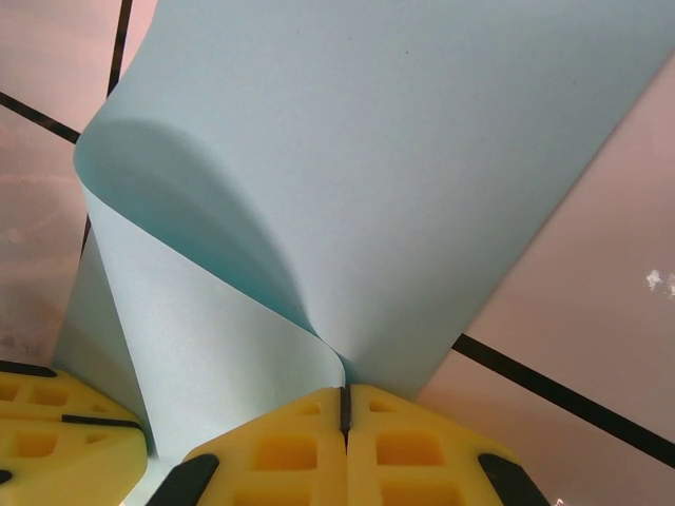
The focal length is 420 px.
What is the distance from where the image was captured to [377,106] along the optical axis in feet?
0.273

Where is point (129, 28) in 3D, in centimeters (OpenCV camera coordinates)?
(-5.5, -6.0, 10.8)

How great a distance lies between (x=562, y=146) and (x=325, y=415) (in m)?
0.063

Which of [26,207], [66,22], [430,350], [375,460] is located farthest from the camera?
[26,207]

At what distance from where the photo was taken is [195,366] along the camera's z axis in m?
0.107

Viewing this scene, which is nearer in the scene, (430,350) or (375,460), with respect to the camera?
(375,460)

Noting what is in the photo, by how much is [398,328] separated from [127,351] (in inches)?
3.50

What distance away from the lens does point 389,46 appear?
0.080 metres

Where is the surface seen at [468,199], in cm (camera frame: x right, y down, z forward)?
(2.5, -1.1, 7.8)

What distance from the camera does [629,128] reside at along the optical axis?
0.216ft

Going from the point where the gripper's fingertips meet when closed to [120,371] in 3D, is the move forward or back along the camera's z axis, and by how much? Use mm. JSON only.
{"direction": "forward", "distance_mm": 38}

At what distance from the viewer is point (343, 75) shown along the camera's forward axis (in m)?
0.085

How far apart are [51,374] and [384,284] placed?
0.387 ft

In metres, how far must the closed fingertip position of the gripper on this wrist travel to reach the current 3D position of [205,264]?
0.051

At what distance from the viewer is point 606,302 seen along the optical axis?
0.232ft

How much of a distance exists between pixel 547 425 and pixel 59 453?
0.114 meters

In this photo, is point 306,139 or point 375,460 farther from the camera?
point 306,139

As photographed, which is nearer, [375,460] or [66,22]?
[375,460]

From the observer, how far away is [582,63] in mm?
67

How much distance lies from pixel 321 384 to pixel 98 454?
0.065 metres

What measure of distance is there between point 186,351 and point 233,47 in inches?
2.96

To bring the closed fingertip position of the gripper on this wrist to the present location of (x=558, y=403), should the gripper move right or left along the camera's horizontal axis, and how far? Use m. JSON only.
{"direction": "right", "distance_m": 0.039}

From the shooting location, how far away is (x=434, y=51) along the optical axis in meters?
0.077

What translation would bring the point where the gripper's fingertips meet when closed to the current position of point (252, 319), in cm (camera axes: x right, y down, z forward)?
(-2.2, -2.0, 0.6)

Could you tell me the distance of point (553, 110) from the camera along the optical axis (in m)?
0.070

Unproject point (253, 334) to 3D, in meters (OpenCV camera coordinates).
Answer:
(-0.020, 0.018, 0.099)

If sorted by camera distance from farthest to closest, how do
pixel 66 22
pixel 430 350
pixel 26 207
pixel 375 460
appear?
pixel 26 207
pixel 66 22
pixel 430 350
pixel 375 460
